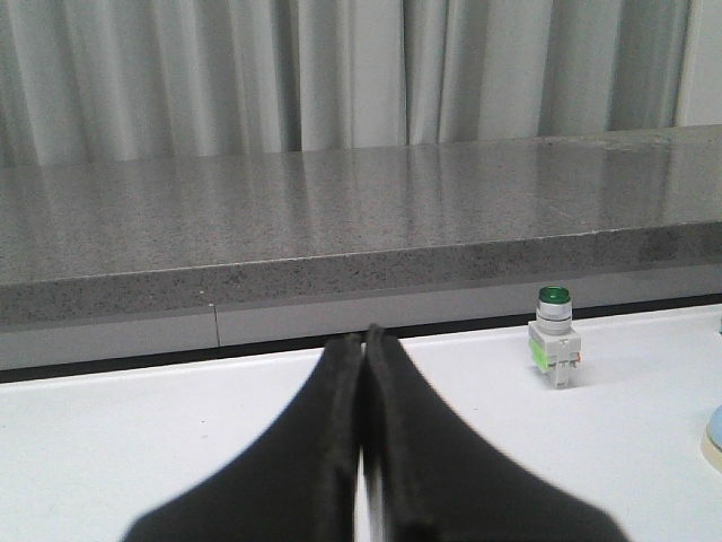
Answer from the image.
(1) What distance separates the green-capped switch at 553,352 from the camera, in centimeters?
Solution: 44.9 centimeters
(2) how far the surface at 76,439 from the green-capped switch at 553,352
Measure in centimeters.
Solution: 37.9 centimeters
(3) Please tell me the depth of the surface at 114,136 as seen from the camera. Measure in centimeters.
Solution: 106.9 centimeters
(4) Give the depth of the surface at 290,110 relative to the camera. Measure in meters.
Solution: 1.110 meters
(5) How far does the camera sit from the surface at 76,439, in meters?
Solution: 0.427 meters
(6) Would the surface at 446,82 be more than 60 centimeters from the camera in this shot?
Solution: Yes
